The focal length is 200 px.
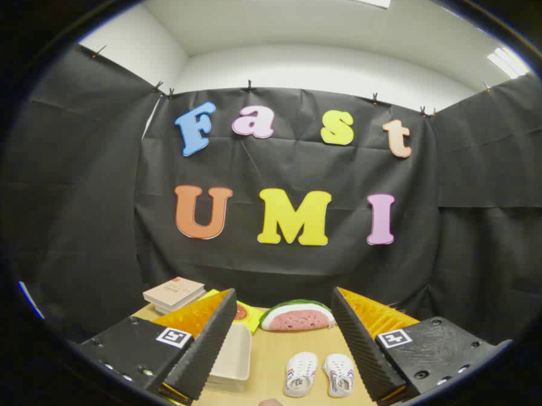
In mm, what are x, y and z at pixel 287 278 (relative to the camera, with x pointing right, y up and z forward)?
(71, -412, 867)

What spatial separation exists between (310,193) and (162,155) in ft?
2.807

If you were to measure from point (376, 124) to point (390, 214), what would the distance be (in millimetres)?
585

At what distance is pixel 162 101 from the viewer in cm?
100.9

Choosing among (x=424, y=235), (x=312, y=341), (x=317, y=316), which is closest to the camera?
(x=312, y=341)

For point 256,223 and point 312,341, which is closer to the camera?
point 312,341

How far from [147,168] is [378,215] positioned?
129.3cm

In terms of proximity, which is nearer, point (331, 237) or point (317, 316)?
point (317, 316)

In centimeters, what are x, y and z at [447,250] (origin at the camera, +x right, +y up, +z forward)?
(89.3, -28.3, 66.4)

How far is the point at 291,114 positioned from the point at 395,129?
611mm

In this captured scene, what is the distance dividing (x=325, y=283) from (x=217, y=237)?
58.5 cm

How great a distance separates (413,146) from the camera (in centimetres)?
85.2

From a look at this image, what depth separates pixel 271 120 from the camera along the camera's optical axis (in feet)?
3.133

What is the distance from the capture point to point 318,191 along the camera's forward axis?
906 millimetres

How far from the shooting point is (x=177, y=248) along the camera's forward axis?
922 millimetres

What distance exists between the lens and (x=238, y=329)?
0.433 meters

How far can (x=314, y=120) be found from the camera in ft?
3.078

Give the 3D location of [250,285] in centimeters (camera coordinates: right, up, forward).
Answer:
(-11.0, -46.2, 87.5)

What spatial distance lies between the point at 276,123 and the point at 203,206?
614 mm

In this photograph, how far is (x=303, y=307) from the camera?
2.035 feet

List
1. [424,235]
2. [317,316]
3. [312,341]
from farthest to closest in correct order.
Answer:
[424,235], [317,316], [312,341]

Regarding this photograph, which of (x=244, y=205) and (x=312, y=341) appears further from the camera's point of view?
(x=244, y=205)

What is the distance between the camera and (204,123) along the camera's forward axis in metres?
0.987
